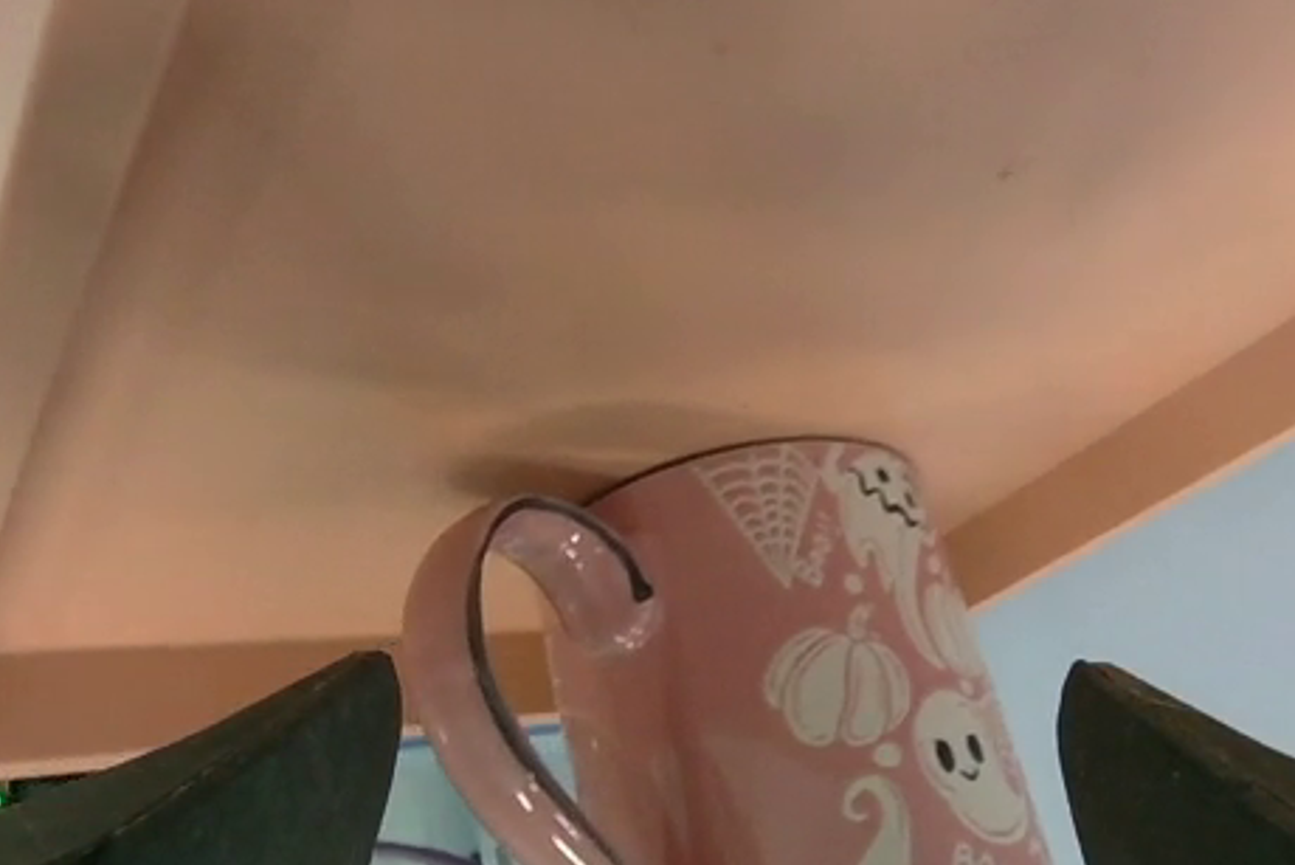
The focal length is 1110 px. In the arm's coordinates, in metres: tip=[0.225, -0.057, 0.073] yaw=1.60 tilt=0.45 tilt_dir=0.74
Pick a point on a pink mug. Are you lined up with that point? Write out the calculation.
Pink mug: pixel (800, 855)
Spot straight below the gripper: (628, 347)
Offset right in the image ≈ 0.004 m
Offset up in the image ≈ -0.036 m
Image right, in the arm's axes = (cos(yaw), sin(yaw)) = (cos(1.60), sin(1.60)) = (-0.029, 1.000)
Image up, in the arm's axes = (-sin(yaw), cos(yaw)) = (-1.000, -0.029)
Move = offset right × image right + offset up × image up = 0.004 × (-0.029, 1.000) + (-0.036) × (-1.000, -0.029) = (0.036, 0.005) m
New position = tip + move = (0.225, -0.057) + (0.036, 0.005) = (0.261, -0.052) m
Length of the move = √(0.036² + 0.005²) = 0.036 m
Lined up (within 0.02 m)? 0.036 ≥ 0.02, so no
